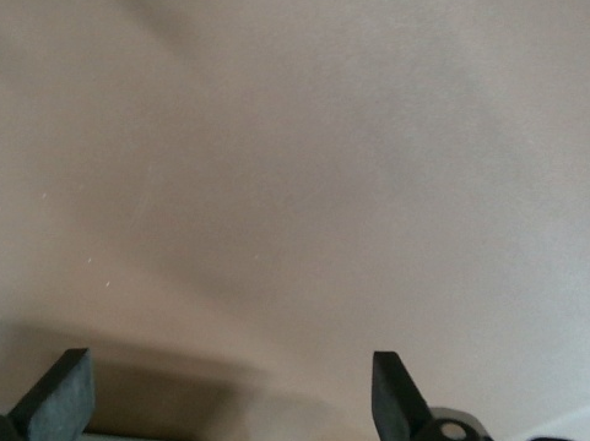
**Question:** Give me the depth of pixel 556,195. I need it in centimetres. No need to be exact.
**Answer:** Close to 34 cm.

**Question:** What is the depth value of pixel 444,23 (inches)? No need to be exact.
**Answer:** Close to 10 in.

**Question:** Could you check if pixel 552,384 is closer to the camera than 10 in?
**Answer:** No

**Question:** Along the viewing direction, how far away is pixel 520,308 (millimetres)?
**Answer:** It's about 420 mm away.

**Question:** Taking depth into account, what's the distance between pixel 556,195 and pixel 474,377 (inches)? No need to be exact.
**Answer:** Somewhere around 9 in.

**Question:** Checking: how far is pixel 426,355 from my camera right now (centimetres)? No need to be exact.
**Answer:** It's about 45 cm away.

